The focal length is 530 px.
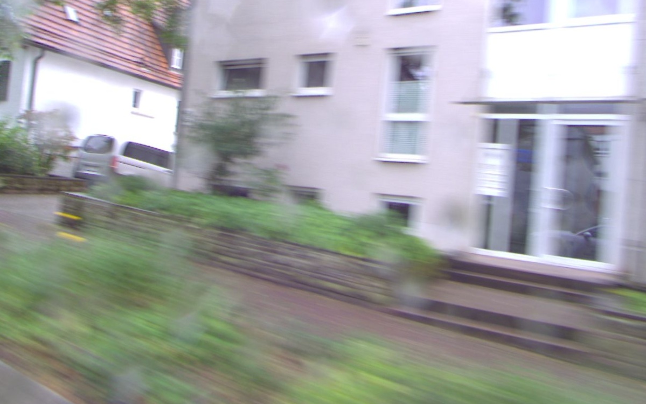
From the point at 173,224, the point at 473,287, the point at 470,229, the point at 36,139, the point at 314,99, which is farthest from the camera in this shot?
the point at 36,139

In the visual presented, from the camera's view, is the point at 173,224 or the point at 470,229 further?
the point at 470,229

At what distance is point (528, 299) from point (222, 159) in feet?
17.5

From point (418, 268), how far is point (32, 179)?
10981 millimetres

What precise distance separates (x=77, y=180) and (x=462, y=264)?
444 inches

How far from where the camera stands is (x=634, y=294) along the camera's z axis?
6.51m

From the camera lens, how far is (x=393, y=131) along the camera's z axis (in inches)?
397

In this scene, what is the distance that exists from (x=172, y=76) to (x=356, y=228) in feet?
58.9

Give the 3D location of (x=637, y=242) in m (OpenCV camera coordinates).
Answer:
(4.49, 0.56, 7.73)

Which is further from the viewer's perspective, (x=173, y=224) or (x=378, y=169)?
(x=378, y=169)

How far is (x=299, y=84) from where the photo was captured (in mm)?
11236

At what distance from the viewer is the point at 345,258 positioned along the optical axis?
263 inches

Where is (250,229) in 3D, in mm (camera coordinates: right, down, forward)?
(-1030, 374, 7567)

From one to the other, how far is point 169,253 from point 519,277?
5.19 metres

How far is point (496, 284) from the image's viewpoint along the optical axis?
7.54 meters

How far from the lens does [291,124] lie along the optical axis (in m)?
11.1

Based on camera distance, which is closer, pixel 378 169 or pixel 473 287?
pixel 473 287

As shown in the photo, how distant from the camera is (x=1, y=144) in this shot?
13.7 m

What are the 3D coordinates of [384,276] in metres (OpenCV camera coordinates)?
(0.72, 0.84, 6.33)

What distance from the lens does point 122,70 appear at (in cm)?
1968

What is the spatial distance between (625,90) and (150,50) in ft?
62.8

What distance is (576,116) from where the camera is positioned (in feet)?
27.6

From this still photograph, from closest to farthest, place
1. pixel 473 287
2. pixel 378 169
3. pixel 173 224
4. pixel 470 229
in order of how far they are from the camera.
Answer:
pixel 473 287 → pixel 173 224 → pixel 470 229 → pixel 378 169
